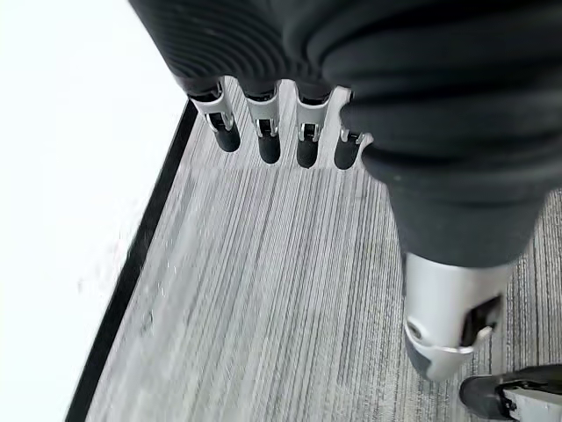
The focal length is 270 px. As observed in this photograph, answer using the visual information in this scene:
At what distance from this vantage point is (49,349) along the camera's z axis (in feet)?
1.708

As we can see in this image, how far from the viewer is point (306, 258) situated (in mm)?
566

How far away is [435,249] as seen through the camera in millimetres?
67

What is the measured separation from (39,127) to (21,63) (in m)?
0.102

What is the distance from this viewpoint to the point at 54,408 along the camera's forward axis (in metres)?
0.533

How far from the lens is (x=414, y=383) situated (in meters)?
0.435

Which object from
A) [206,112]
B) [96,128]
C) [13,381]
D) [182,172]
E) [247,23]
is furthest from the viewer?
[182,172]

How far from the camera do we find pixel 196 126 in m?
0.832

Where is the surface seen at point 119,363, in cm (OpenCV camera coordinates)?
(-36.0, 29.8, 59.6)

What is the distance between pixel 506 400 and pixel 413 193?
47.0cm

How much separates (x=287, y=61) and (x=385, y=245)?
19.64 inches

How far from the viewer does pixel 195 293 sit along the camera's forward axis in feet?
2.001

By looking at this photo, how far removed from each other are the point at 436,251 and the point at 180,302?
0.631m

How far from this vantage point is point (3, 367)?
457mm

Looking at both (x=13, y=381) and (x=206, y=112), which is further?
(x=13, y=381)

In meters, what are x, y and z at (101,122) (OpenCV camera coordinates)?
(-0.390, -0.216, 0.584)

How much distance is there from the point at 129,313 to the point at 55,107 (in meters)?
0.443

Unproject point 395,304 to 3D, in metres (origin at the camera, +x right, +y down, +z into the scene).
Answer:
(0.190, 0.139, 0.485)

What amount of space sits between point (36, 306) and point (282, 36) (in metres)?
0.654

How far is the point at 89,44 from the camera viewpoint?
21.77 inches

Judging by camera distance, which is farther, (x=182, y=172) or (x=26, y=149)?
(x=182, y=172)

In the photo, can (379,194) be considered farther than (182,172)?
No

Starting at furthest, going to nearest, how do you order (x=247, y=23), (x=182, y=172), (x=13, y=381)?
(x=182, y=172), (x=13, y=381), (x=247, y=23)
